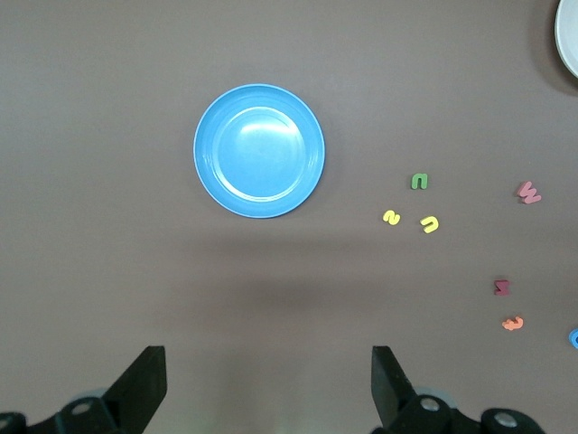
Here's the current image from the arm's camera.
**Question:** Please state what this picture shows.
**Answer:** The picture shows a plate and several small, colourful letter-like pieces scattered on a plain greyish surface, with dark gripper parts visible at the lower edge.

**Question:** What is the depth value of the blue plate at (260,151) in millimetres?
**Answer:** I'd say 541 mm.

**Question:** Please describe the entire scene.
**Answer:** A plain greyish-brown surface is seen from above, with a round blue plate in the upper part of the view and part of a pale round object at the upper right corner. Small pieces resembling letters, in green, yellow, pink, red, orange and blue, are scattered across the right side. Two dark gripper fingers extend into view from the bottom.

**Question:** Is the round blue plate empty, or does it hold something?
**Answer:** It is empty.

**Question:** please estimate depth for the surface at (353,295)
Answer in millimetres.
**Answer:** It's about 582 mm away.

**Question:** How far does the blue plate at (260,151) sit from the surface at (353,295) in millimetres?
**Answer:** About 279 mm, straight-line.

**Question:** What distance separates the surface at (141,393) from the camera in millimetres?
**Answer:** Approximately 126 mm.

